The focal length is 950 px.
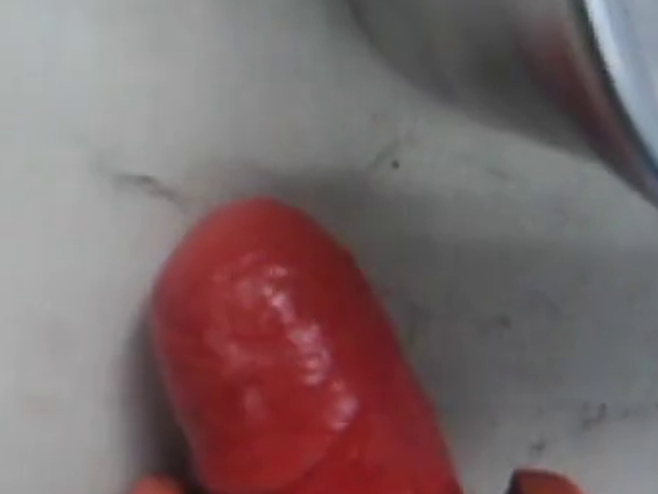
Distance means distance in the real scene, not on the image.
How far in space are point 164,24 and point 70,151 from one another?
0.71 inches

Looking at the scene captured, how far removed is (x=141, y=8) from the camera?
10.9 centimetres

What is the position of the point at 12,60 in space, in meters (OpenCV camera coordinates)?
(-0.034, -0.020, 0.105)

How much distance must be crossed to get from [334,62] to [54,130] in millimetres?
35

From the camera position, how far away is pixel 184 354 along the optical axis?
3.89 inches

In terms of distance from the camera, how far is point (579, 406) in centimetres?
14.6

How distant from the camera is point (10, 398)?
111 mm

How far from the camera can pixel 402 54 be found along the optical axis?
0.396ft

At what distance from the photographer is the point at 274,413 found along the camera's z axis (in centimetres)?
9.7

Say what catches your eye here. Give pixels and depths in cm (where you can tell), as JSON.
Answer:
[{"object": "sausage", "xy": [327, 483], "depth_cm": 9.8}, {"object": "box wall", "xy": [479, 20]}]

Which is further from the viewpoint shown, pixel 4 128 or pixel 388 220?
pixel 388 220

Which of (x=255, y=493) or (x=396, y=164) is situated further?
(x=396, y=164)

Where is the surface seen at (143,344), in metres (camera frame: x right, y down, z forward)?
(-0.022, 0.012, 0.116)

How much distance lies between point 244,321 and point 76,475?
1.38 inches

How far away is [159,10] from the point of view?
110 mm

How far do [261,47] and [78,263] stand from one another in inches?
1.31

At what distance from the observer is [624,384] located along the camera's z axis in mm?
149
